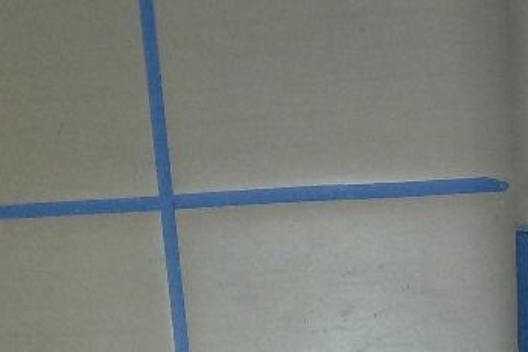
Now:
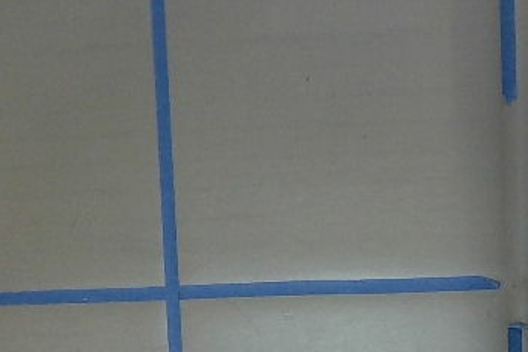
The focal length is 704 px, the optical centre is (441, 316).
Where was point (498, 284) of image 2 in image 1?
[505, 185]
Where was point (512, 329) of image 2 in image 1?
[520, 233]
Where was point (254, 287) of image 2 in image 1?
[251, 194]
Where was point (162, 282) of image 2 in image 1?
[155, 192]
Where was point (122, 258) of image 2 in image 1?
[112, 166]
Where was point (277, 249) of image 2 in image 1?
[273, 153]
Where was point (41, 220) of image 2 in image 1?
[26, 128]
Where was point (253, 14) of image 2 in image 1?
out of view
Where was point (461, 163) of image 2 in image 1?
[465, 55]
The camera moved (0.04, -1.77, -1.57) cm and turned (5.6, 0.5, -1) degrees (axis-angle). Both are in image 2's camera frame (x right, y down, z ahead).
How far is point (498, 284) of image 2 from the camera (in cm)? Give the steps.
Same point in image 1: (505, 185)
Lens distortion: small
Without the rotation = (505, 185) rotated by (-5.6, -0.5, 1) degrees = (500, 256)
Shift in y = 256 − 284 = -28 px
Pixels from centre = 256 − 316 = -60 px
Depth = (focal length × move down − pixels from centre × move ahead) ÷ shift = (704 × (-1.77) − (-60) × (-1.57)) ÷ (-28) = (-1246.08 − 94.2) ÷ (-28) = -1340.28 ÷ (-28) = 47.9 cm
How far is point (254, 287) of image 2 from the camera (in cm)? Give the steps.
Same point in image 1: (251, 194)
Lens distortion: small
Without the rotation = (251, 194) rotated by (-5.6, -0.5, 1) degrees = (248, 260)
Shift in y = 260 − 287 = -27 px
Pixels from centre = 260 − 316 = -56 px
Depth = (focal length × move down − pixels from centre × move ahead) ÷ shift = (704 × (-1.77) − (-56) × (-1.57)) ÷ (-27) = (-1246.08 − 87.92) ÷ (-27) = -1334 ÷ (-27) = 49.4 cm
